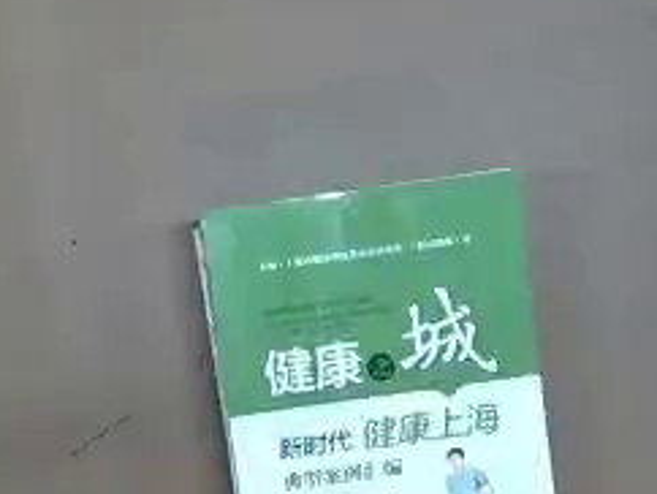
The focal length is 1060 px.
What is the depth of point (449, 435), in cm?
57.6
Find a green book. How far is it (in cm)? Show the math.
Pixel: (384, 400)
Edges: (224, 429), (541, 386)
Size in the image = sqrt((541 - 224)**2 + (429 - 386)**2) = 320 px
Real size ~ 17.5 cm
Depth = focal length * real size / size in the image = 1060 * 17.5 / 320 = 58.0 cm
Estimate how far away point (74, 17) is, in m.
0.603
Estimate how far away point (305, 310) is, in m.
0.570
